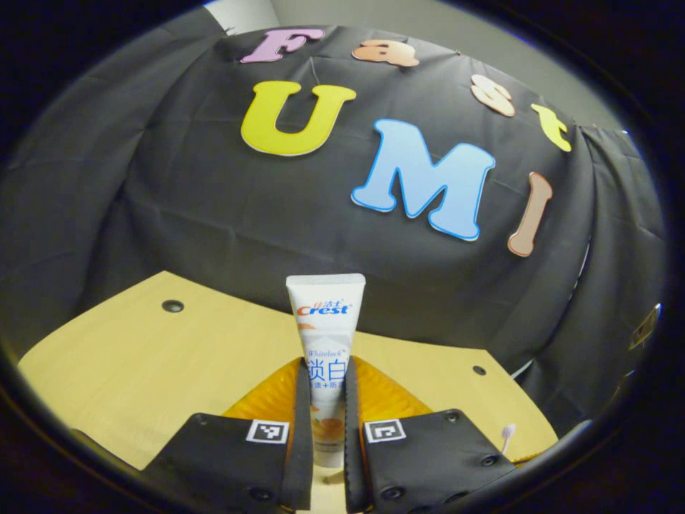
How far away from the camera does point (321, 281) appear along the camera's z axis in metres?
0.088

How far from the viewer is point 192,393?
0.252m

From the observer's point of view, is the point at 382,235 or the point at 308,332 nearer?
the point at 308,332

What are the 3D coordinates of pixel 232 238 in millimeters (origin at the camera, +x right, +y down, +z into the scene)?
(-302, -59, 574)

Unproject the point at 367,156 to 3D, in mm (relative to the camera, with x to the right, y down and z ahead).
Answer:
(69, -302, 551)

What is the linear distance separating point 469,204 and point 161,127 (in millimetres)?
1081

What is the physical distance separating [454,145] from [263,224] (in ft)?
1.998

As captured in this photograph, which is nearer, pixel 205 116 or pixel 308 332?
pixel 308 332

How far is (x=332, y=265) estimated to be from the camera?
59.8 centimetres

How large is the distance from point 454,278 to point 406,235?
0.215 metres

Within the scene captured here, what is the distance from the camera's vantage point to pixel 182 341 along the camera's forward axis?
14.27 inches

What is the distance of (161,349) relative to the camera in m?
0.310

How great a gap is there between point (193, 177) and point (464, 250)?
2.771ft

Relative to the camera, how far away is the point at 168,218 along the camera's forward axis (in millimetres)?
550

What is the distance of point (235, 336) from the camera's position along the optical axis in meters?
0.457

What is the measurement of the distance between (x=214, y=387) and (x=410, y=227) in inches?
24.11

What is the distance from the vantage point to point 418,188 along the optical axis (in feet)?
1.850

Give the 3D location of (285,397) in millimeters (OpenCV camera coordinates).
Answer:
(-23, 69, 79)

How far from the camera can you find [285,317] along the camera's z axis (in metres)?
0.618

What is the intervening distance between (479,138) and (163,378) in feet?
3.434
